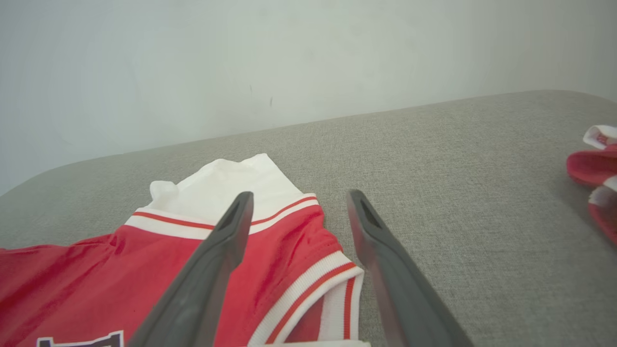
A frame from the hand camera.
From the viewpoint of this photo, the point at (x=292, y=222) is 6.6 inches away.
From the viewpoint of this photo, the point at (x=268, y=285) is 5.4 inches away.
The Euclidean distance from the point at (x=472, y=79) to the point at (x=443, y=126) measures 10.3 inches.
Measured from the camera, the closer of the point at (x=139, y=240) and the point at (x=443, y=126) is the point at (x=139, y=240).
Comparing how far the point at (x=296, y=310) and the point at (x=472, y=79) are from the camera, the farther is the point at (x=472, y=79).
The depth of the point at (x=66, y=250) is 7.6 inches.
